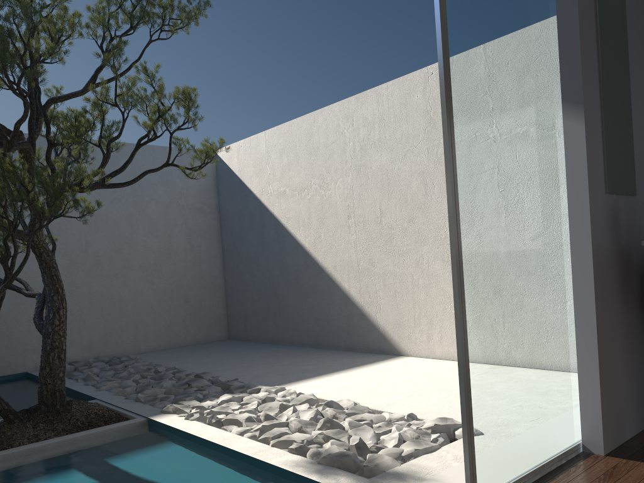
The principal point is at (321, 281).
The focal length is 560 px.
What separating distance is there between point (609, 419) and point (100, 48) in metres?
3.66

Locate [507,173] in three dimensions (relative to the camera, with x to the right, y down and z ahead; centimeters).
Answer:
(77, -45, 230)

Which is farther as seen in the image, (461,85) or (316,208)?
(316,208)

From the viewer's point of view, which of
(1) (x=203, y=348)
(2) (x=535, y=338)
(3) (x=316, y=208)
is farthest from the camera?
(1) (x=203, y=348)

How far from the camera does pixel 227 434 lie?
11.0 feet

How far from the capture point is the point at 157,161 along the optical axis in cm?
751

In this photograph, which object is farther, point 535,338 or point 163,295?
point 163,295

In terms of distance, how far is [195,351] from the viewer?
23.1 ft

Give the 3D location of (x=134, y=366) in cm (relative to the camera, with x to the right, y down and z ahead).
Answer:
(-205, 93, 610)

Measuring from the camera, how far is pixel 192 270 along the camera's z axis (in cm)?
781

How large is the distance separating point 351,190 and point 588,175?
3.67 m

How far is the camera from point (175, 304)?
763 cm

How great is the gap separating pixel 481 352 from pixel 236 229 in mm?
6027

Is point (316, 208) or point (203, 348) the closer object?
point (316, 208)

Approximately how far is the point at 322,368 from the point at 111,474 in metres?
2.62

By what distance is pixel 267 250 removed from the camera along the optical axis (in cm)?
729

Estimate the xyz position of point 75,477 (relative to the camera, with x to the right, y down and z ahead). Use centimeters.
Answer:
(-130, 103, 293)

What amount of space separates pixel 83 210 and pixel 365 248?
3258 mm

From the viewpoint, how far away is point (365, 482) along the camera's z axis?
246cm

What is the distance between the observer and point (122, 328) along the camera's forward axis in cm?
714

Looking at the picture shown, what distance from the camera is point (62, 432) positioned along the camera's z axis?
365 cm

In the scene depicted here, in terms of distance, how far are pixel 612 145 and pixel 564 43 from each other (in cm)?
54

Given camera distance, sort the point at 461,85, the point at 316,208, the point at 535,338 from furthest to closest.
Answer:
the point at 316,208 → the point at 535,338 → the point at 461,85
